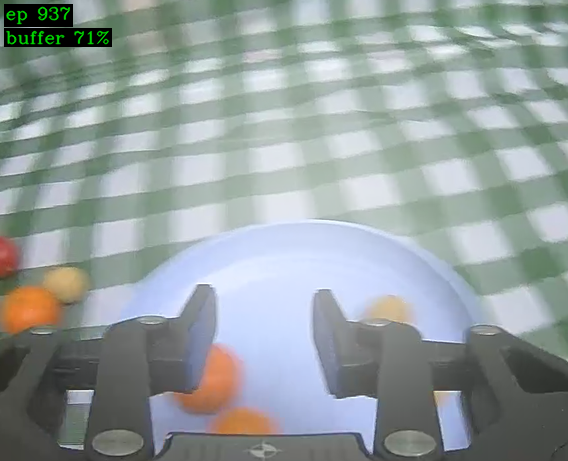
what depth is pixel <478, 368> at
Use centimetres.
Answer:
8.1 cm
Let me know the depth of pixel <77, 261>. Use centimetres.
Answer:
33.6 cm
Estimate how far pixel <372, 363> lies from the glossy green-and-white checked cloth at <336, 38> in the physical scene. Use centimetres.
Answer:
48.5 cm
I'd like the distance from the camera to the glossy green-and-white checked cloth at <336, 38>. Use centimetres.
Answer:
51.6 cm
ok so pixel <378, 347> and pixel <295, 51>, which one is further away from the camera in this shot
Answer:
Pixel <295, 51>
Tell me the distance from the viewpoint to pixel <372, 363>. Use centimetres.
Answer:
9.6 cm
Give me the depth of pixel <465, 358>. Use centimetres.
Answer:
9.0 cm
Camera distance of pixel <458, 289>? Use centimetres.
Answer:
25.0 cm
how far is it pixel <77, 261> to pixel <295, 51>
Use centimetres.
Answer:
31.6 cm
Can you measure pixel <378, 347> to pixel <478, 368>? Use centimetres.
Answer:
2.4 cm
